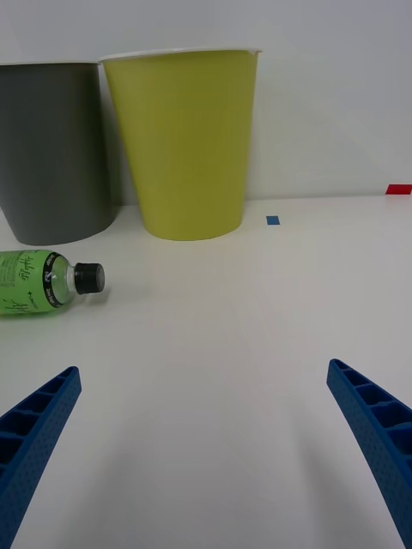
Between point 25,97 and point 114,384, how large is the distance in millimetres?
343

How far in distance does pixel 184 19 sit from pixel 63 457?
1.802ft

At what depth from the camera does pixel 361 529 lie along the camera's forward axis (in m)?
0.171

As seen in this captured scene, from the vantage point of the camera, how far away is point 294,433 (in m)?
0.219

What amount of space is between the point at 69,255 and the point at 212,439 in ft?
1.115

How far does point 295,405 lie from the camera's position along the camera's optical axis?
0.238 m

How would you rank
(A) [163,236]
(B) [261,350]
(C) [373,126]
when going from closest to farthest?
(B) [261,350] < (A) [163,236] < (C) [373,126]

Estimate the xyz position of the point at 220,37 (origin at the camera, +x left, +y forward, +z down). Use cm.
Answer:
(-2.2, 48.4, -34.6)

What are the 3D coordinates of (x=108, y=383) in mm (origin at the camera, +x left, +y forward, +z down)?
(76, 264, 85)

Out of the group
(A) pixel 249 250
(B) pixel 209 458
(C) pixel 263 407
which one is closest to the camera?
(B) pixel 209 458

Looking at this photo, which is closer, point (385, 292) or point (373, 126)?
point (385, 292)

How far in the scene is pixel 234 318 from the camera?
1.068ft

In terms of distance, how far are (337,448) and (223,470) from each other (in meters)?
0.073

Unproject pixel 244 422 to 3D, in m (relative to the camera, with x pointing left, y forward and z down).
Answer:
(-0.027, 0.228, 0.100)

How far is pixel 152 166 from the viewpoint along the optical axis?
0.432m

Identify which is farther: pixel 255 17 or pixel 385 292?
pixel 255 17

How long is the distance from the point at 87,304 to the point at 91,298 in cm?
1.1

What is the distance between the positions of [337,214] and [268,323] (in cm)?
30.7

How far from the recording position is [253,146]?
1.866 ft

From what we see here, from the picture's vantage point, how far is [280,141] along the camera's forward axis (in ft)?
1.852

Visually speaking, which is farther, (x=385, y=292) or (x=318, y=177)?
(x=318, y=177)

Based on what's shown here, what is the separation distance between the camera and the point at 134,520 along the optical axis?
0.180 metres

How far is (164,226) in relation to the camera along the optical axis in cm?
47.8
